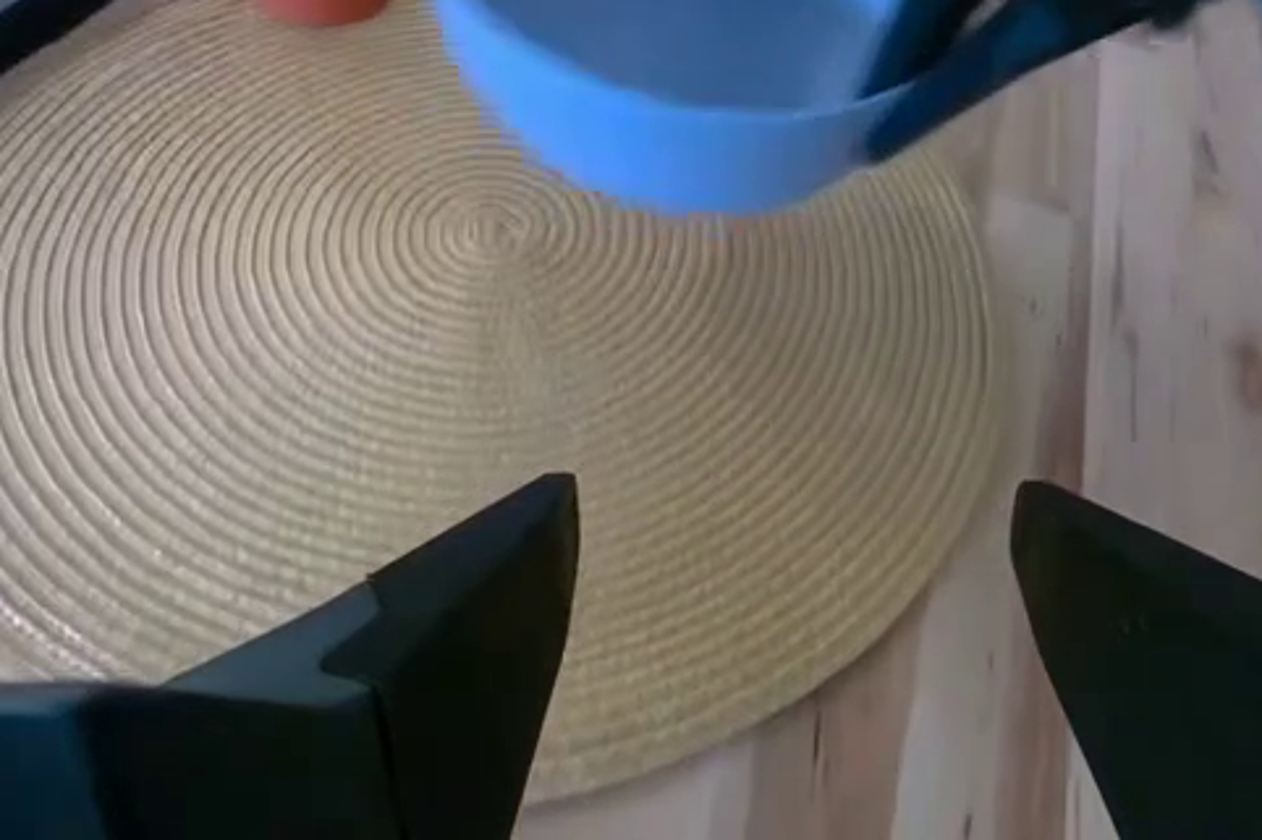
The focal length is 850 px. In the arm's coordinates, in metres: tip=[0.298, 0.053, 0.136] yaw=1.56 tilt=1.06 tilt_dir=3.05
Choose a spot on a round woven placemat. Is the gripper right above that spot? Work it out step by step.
Round woven placemat: at (278, 317)
Where the gripper would land: (703, 799)
Offset right in the image ≈ -0.141 m
Offset up in the image ≈ 0.134 m
Image right, in the arm's axes = (cos(yaw), sin(yaw)) = (cos(1.56), sin(1.56)) = (0.011, 1.000)
Image up, in the arm's axes = (-sin(yaw), cos(yaw)) = (-1.000, 0.011)
Move = offset right × image right + offset up × image up = -0.141 × (0.011, 1.000) + 0.134 × (-1.000, 0.011) = (-0.136, -0.140) m
New position = tip + move = (0.298, 0.053) + (-0.136, -0.140) = (0.162, -0.087) m
Length of the move = √((-0.136)² + (-0.140)²) = 0.195 m
Lined up (within 0.02 m)? 0.195 ≥ 0.02, so no
